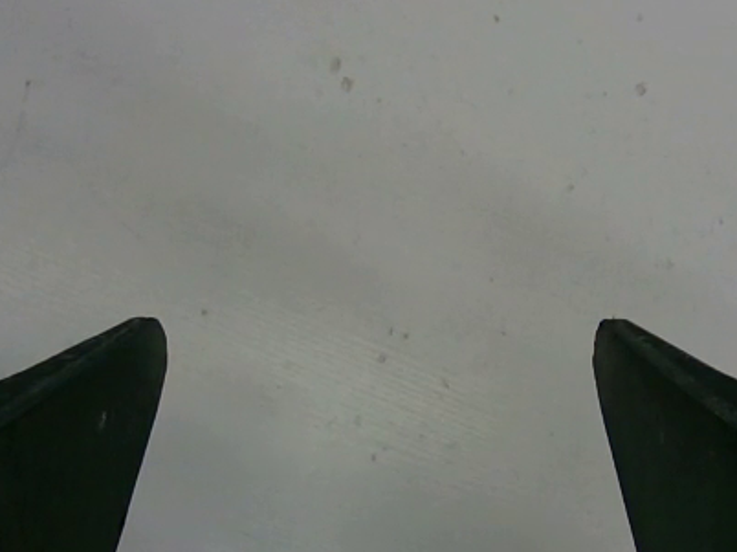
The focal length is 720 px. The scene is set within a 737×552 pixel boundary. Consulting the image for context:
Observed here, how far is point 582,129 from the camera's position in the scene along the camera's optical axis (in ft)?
1.30

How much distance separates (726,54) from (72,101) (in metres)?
0.39

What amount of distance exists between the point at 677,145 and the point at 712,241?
61 mm

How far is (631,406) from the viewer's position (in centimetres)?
12.4

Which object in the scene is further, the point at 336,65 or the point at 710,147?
the point at 710,147

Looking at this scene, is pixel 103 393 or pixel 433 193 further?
pixel 433 193

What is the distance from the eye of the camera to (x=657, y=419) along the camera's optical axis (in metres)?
0.11

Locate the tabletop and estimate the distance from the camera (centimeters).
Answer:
[365, 81], 36.2 centimeters

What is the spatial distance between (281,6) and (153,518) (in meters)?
0.24

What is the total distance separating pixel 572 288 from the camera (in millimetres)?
381

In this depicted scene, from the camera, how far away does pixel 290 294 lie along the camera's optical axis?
0.34m

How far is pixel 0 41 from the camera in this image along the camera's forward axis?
314 millimetres

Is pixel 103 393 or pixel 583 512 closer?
pixel 103 393

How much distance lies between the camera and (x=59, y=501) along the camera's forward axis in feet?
0.37

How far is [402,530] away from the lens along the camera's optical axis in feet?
1.10

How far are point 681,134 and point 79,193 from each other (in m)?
0.33

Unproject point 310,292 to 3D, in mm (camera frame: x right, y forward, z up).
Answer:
(-27, 339, -7)

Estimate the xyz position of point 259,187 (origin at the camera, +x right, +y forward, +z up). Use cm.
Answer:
(-5.1, 33.9, 4.2)
